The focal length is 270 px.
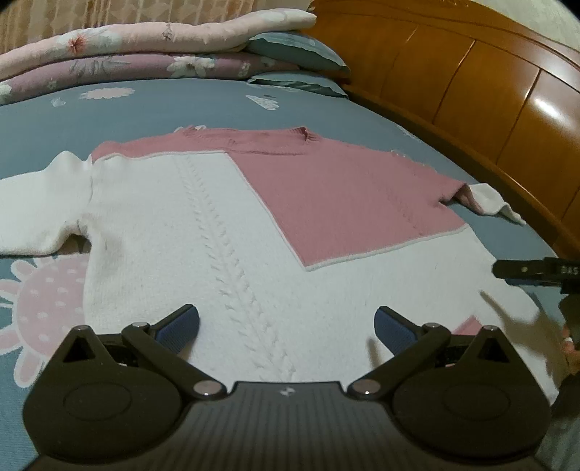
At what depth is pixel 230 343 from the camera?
14.0 centimetres

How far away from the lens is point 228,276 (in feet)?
0.579

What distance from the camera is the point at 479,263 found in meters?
0.274

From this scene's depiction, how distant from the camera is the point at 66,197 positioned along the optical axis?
184 millimetres

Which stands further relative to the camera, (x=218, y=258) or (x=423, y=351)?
(x=218, y=258)

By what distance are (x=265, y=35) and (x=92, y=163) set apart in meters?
0.827

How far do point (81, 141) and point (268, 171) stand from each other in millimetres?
272

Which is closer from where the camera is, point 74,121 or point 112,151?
point 112,151

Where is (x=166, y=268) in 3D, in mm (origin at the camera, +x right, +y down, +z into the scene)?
(-80, 16, 167)

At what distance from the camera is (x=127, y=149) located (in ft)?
0.882

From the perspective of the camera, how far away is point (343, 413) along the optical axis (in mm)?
51

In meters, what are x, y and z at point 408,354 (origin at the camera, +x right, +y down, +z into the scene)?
(0.038, 0.034, 0.073)

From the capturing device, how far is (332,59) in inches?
35.37

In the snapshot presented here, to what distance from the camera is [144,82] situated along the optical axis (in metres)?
0.607

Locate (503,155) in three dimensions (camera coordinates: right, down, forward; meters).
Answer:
(0.617, -0.253, 0.552)

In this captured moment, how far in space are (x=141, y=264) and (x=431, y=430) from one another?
179 millimetres

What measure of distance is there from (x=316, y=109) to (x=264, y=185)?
489 mm

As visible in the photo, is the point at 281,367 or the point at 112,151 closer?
the point at 281,367

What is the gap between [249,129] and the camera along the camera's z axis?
0.413 metres

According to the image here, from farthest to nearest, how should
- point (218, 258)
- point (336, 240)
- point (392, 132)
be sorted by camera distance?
point (392, 132) > point (336, 240) > point (218, 258)

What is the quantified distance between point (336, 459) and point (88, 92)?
2.631 ft

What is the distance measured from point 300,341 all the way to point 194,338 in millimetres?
61

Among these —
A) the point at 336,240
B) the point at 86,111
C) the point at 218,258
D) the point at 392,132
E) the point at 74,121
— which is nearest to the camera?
the point at 218,258
